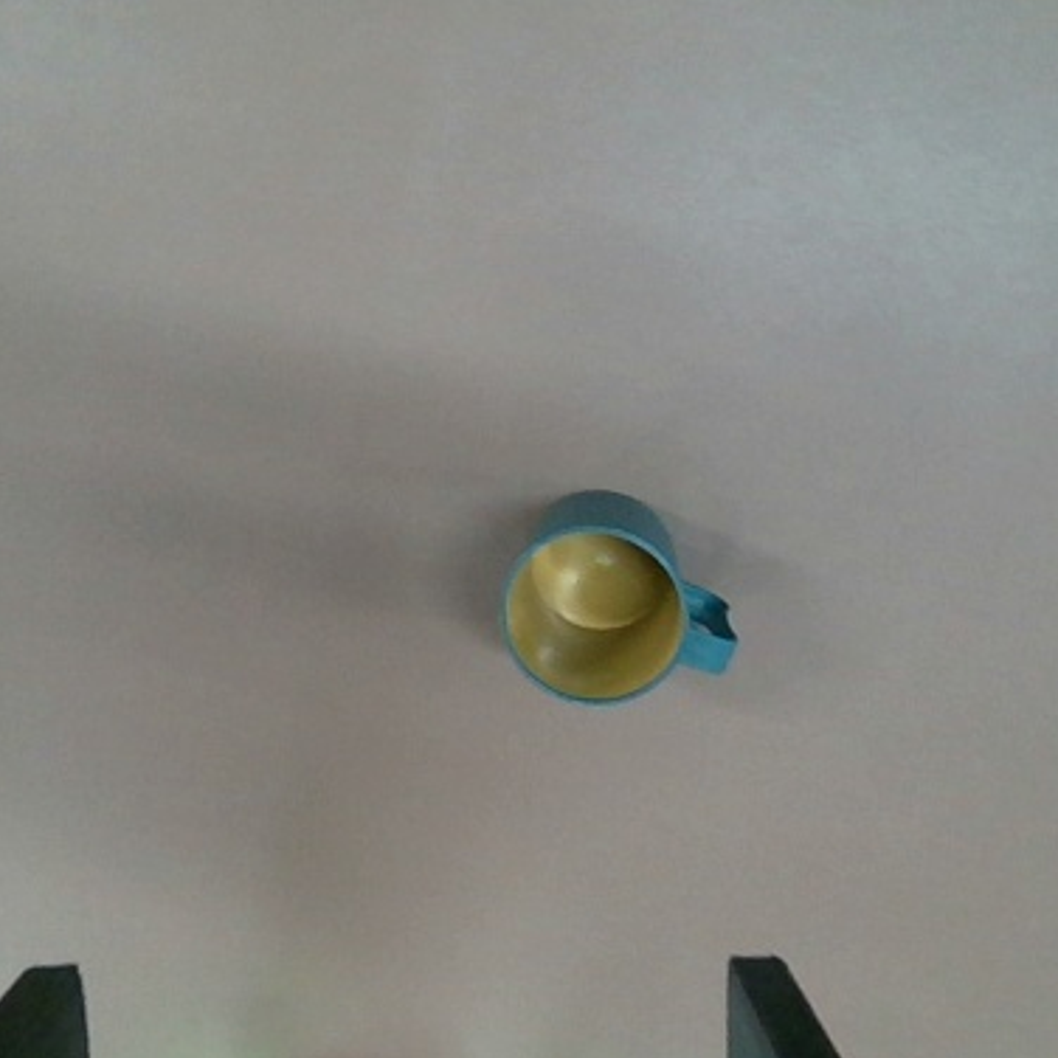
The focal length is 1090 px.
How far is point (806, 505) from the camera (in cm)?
53.5
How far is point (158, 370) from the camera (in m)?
0.569
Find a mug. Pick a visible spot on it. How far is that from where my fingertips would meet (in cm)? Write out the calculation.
Where the fingertips would meet: at (408, 980), depth ≈ 16.4 cm
Mug: at (600, 606), depth ≈ 55.5 cm
Ahead = object depth - fingertip depth = 55.5 - 16.4 = 39.1 cm
Right of the fingertips ≈ 7.2 cm
Down from the fingertips ≈ -4.8 cm
Distance = √(ahead² + right² + down²) = √(39.1² + 7.2² + (-4.8)²) = 40.0 cm
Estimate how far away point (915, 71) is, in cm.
47.6
